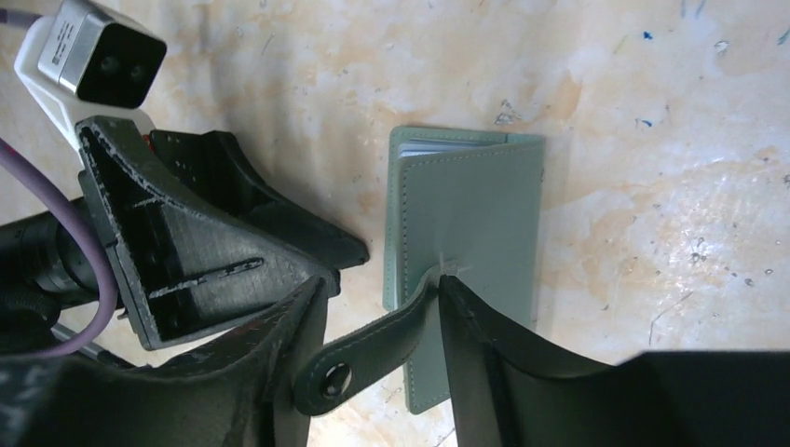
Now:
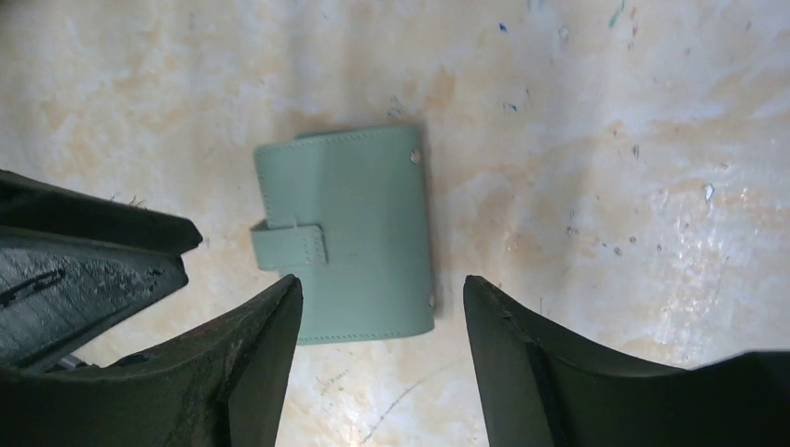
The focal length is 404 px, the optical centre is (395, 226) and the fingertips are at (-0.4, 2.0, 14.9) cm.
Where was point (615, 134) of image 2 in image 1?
[766, 161]
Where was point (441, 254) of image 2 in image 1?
[543, 271]
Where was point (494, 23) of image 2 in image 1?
[637, 30]
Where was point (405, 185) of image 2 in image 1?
[529, 204]
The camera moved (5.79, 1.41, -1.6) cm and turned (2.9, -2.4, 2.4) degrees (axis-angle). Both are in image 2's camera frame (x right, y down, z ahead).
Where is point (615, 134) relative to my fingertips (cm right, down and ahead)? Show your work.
In image 1: (766, 161)
Lens distortion: small
Without the rotation = (766, 161) rotated by (-2.9, 2.4, -2.4) degrees = (792, 163)
Disparity in x = 792 - 615 = 177 px
Pixels from centre = 792 - 395 = 397 px
Depth = (focal length * move right - pixels from centre * move ahead) / disparity = (404 * 5.79 - 397 * (-1.6)) / 177 = (2339.16 - (-635.2)) / 177 = 2974.36 / 177 = 16.8 cm
Right of the camera = (x - centre x) * depth / focal length = (615 - 395) * 16.8 / 404 = 9.1 cm
Down from the camera = (y - centre y) * depth / focal length = (134 - 226) * 16.8 / 404 = -3.8 cm
Offset = (right, down, depth) - fingertips = (9.1, -3.8, 16.8) - (-0.4, 2.0, 14.9) = (9.5, -5.8, 1.9) cm
If I closed now, would that point be between the fingertips? no
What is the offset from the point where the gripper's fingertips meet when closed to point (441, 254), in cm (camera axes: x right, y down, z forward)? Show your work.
In image 1: (543, 271)
Lens distortion: small
Without the rotation = (543, 271) rotated by (-2.9, 2.4, -2.4) degrees = (566, 286)
Disparity in x = 566 - 441 = 125 px
Pixels from centre = 566 - 395 = 171 px
Depth = (focal length * move right - pixels from centre * move ahead) / disparity = (404 * 5.79 - 171 * (-1.6)) / 125 = (2339.16 - (-273.6)) / 125 = 2612.76 / 125 = 20.9 cm
Right of the camera = (x - centre x) * depth / focal length = (441 - 395) * 20.9 / 404 = 2.4 cm
Down from the camera = (y - centre y) * depth / focal length = (254 - 226) * 20.9 / 404 = 1.4 cm
Offset = (right, down, depth) - fingertips = (2.4, 1.4, 20.9) - (-0.4, 2.0, 14.9) = (2.8, -0.6, 6.0) cm
If I closed now, would that point be between the fingertips? no
